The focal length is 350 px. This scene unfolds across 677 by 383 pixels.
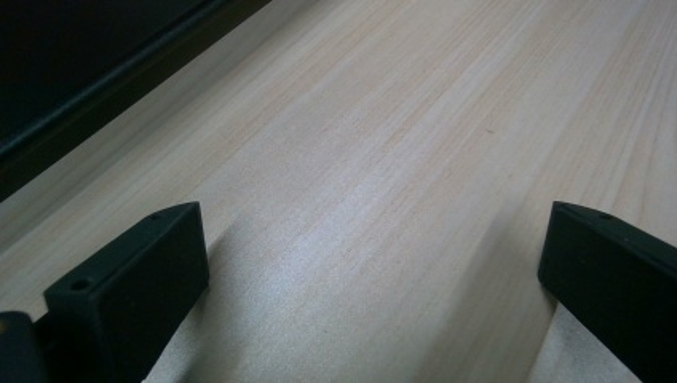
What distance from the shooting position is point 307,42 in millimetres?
183

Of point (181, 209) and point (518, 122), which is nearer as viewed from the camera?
point (181, 209)

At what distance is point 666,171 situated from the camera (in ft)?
0.50

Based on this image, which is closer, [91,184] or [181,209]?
[181,209]

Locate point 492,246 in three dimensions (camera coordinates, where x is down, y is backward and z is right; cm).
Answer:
(2.1, -13.4, 6.0)

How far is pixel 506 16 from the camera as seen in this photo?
197 millimetres

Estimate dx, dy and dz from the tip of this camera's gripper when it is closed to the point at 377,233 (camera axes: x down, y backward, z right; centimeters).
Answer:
(0.9, -2.2, 0.6)

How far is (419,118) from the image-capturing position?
16.5cm

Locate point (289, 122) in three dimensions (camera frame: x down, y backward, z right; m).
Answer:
(-0.033, -0.164, -0.023)

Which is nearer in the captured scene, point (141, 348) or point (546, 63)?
point (141, 348)

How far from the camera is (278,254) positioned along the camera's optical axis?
0.446 ft

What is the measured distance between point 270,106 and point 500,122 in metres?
0.11

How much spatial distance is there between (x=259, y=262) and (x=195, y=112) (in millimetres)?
82

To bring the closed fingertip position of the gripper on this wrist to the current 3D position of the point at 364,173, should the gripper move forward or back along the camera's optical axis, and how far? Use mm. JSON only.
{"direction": "forward", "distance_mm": 38}

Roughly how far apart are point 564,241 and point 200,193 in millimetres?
132

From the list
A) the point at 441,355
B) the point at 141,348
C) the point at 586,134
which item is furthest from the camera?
the point at 586,134

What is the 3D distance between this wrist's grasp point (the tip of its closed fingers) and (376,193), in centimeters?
3.5

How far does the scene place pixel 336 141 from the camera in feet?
0.52

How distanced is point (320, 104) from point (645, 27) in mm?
185

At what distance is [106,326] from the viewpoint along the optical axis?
61 millimetres

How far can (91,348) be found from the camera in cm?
6.1

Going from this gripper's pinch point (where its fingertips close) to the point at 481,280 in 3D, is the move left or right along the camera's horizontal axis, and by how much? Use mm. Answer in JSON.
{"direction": "right", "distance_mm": 44}

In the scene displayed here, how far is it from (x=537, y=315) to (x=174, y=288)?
122 mm

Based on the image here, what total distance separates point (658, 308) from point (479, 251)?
6.6 centimetres

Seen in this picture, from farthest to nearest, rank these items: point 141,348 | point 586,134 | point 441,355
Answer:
point 586,134, point 441,355, point 141,348

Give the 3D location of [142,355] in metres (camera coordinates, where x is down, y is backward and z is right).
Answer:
(0.034, -0.071, -0.040)

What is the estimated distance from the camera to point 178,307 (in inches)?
3.27
